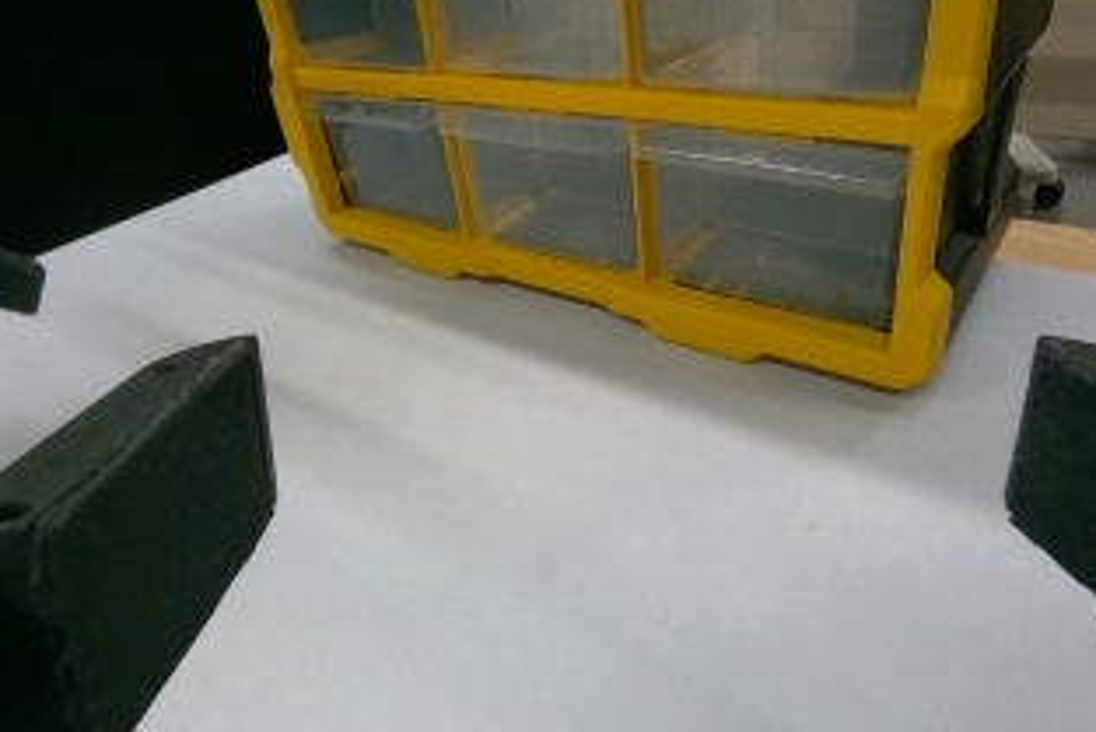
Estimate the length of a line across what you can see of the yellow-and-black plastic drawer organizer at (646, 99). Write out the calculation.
Actual span ≈ 40.5 cm
Opposite edges: (288, 140), (1006, 140)
Span in pixels = 1006 − 288 = 718 px
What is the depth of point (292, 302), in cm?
45.2
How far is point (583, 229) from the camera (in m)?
0.39
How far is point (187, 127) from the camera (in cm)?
113.9
